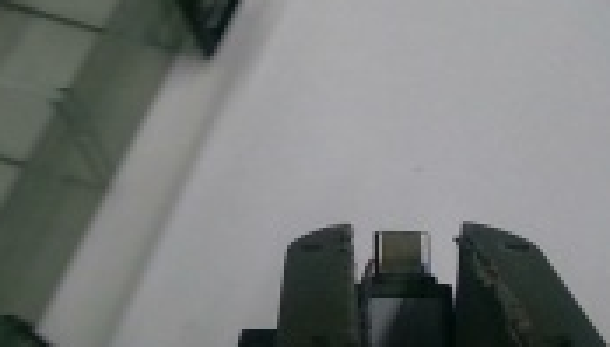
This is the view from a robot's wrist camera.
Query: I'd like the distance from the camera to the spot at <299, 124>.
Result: 218 millimetres.
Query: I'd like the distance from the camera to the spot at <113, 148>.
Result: 204 millimetres.
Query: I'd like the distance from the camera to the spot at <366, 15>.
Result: 235 millimetres.
